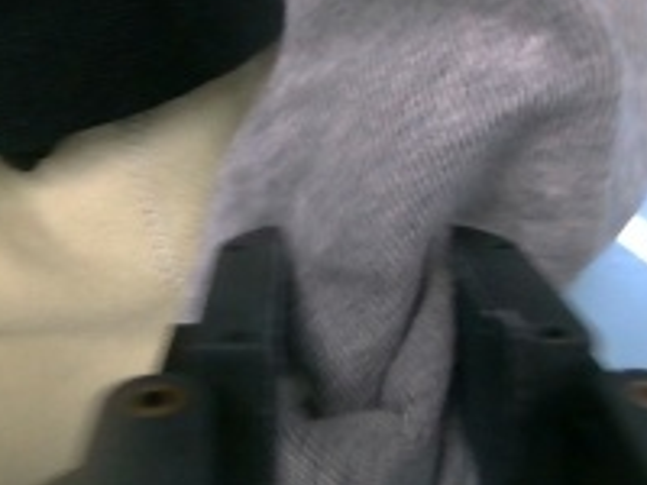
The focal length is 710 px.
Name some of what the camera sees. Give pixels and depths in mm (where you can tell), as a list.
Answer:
- cream cloth (27,328): 121 mm
- grey cloth (457,134)

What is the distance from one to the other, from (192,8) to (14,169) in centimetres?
4.6

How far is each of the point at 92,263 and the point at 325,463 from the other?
0.056m

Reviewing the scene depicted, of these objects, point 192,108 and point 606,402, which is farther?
point 192,108

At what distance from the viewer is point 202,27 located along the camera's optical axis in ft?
0.321

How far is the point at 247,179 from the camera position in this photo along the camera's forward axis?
0.318 feet

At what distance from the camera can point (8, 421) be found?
0.122 meters

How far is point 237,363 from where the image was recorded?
0.243 ft

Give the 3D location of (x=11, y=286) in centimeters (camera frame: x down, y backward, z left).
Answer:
(0.7, -11.9, 5.4)

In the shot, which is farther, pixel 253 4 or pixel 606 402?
pixel 253 4

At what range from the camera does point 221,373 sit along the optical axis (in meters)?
0.074

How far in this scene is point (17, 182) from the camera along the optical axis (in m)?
0.121

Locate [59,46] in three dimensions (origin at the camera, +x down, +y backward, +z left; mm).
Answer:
(-32, -114, 43)

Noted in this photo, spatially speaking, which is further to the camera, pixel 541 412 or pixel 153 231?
pixel 153 231

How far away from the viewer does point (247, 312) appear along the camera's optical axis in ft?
0.263

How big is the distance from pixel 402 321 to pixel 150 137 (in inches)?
2.10

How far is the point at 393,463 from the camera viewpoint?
3.47 inches

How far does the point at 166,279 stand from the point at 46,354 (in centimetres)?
3.6
